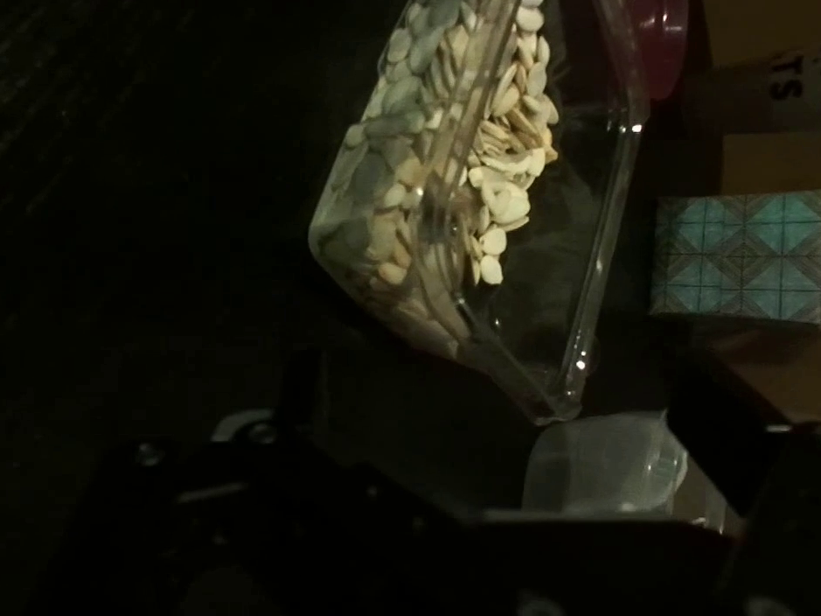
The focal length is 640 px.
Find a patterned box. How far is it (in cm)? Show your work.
Location: (744, 245)
Edges: (738, 318), (748, 195)
Size in the image = √((748 - 738)² + (318 - 195)²) = 123 px
Actual size ≈ 10.3 cm
Distance from the camera = focal length · actual size / size in the image = 640 · 10.3 / 123 = 53.6 cm
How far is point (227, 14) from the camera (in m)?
0.201
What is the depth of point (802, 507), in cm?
9.0
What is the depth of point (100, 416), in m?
0.174
